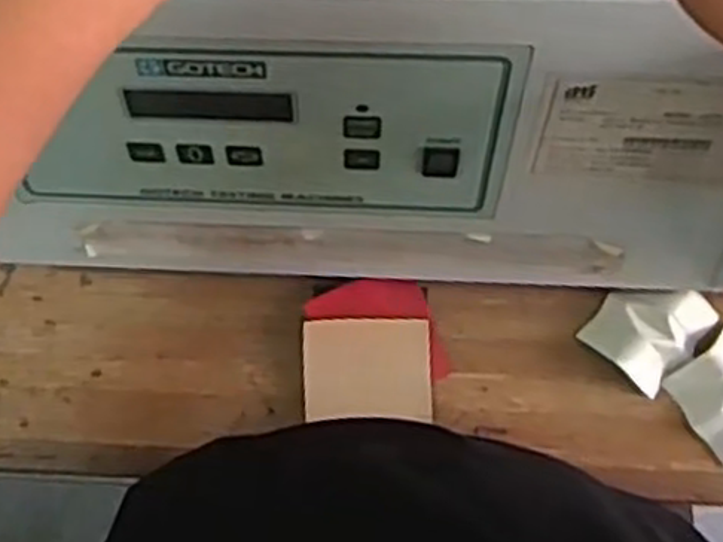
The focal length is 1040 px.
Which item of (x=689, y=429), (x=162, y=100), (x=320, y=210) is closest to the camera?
(x=162, y=100)

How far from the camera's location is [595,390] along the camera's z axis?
0.607 metres

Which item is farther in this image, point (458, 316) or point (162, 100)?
point (458, 316)

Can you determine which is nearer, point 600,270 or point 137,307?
point 600,270

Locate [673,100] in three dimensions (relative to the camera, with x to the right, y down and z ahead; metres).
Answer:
(0.122, -0.067, 0.414)

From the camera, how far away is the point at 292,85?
1.352ft

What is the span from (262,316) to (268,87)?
0.224 meters

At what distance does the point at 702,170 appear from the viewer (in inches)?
17.90

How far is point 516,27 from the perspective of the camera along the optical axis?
14.91 inches

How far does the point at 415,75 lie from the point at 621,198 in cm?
12.8

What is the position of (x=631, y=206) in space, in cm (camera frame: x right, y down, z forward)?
(12.4, -3.0, 48.5)

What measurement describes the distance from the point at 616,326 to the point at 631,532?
0.206 metres

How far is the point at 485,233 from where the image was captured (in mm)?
506

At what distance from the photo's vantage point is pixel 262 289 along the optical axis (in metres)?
0.611

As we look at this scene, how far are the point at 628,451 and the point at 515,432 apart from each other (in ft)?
0.215

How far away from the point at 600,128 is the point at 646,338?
0.657 feet

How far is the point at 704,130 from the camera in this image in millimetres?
430

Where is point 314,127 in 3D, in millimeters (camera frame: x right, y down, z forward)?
(-20, -61, 437)

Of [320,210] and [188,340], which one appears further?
[188,340]

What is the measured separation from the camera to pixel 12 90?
0.260 meters

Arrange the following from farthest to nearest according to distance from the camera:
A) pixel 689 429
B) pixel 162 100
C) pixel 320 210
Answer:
pixel 689 429, pixel 320 210, pixel 162 100

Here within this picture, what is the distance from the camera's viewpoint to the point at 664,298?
0.600m

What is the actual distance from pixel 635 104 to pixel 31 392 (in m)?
0.388
